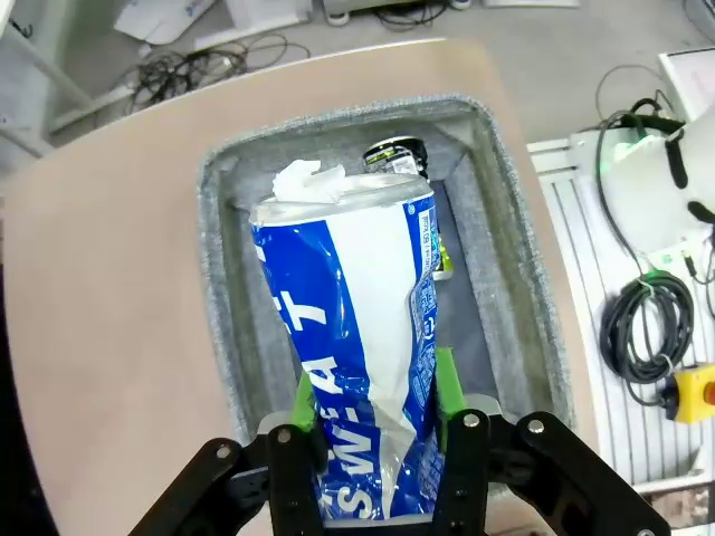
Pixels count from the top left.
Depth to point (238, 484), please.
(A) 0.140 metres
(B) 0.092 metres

(B) 0.092 metres

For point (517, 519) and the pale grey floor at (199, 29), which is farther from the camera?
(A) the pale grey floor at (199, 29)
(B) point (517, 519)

(A) the pale grey floor at (199, 29)

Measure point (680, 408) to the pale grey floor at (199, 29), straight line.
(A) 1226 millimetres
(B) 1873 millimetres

(B) 1873 millimetres

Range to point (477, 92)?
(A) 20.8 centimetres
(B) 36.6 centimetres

(B) 36.6 centimetres

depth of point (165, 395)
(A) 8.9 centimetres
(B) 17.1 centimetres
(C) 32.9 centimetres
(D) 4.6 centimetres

(C) 32.9 centimetres

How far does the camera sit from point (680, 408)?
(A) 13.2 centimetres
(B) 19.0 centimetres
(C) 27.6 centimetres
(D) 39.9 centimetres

(D) 39.9 centimetres

